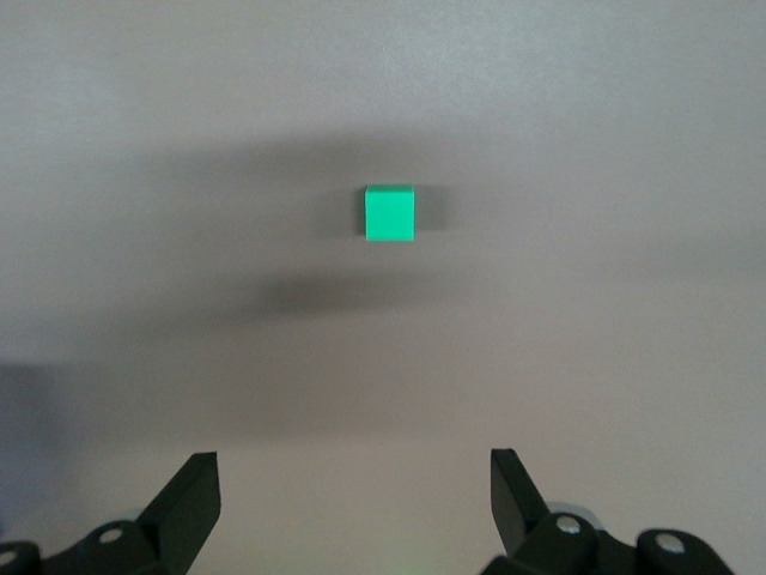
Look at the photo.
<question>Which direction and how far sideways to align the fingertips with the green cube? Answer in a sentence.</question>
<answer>Measured sideways from the fingers, the position of the green cube is 15 millimetres to the right.</answer>
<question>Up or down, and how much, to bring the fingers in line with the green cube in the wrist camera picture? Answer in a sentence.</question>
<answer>For the arm to point straight at the green cube, its up/down shift in the gripper's own frame is 95 millimetres up.</answer>
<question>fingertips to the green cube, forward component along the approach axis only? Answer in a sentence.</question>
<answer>Along the gripper's pointing direction, the green cube lies ahead of the fingertips by 185 millimetres.</answer>
